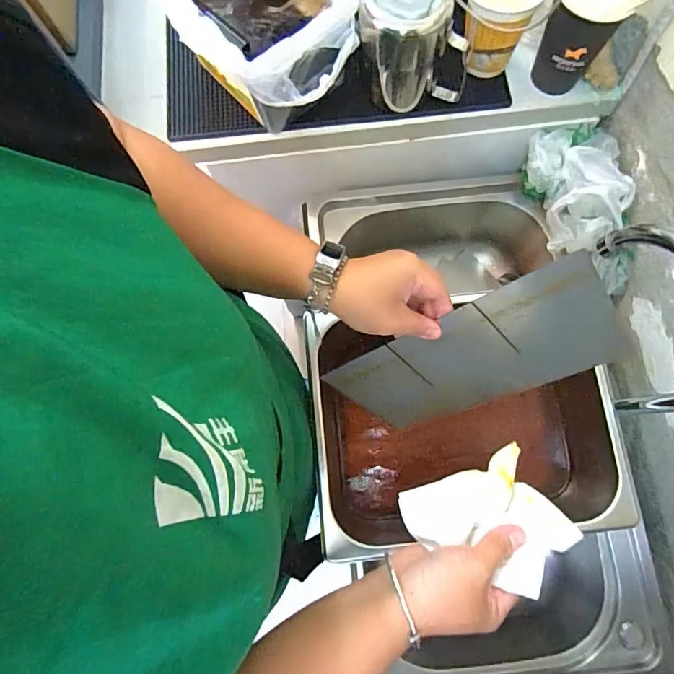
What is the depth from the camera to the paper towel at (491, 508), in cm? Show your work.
Opposite edges: (447, 476), (538, 599)
Physical size parallel to the image plane ≈ 12.3 cm
Size in pixels = sqrt((538 - 447)^2 + (599 - 476)^2) = 153 px
Focal length ≈ 460 px
Distance from the camera = focal length * physical size / size in pixels = 460 * 12.3 / 153 = 37.0 cm
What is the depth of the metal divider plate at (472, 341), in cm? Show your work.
Opposite edges: (369, 414), (610, 295)
Physical size parallel to the image plane ≈ 25.9 cm
Size in pixels = sqrt((610 - 369)^2 + (414 - 295)^2) = 269 px
Distance from the camera = focal length * physical size / size in pixels = 460 * 25.9 / 269 = 44.3 cm
